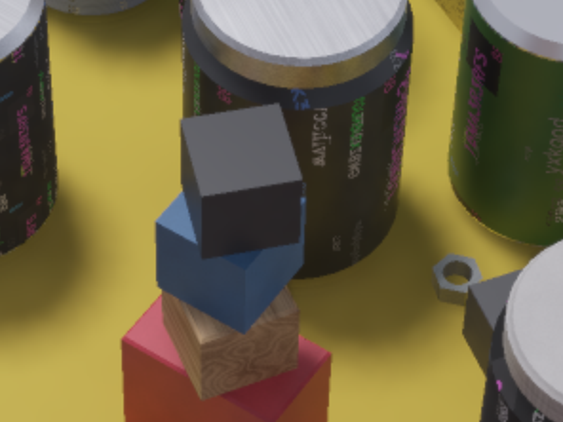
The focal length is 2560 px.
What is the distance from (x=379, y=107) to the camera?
34.05 inches

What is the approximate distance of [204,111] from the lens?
2.866ft

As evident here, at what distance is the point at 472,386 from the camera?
90.2cm

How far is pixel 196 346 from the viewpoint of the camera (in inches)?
31.91

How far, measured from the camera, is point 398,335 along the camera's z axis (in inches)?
36.03
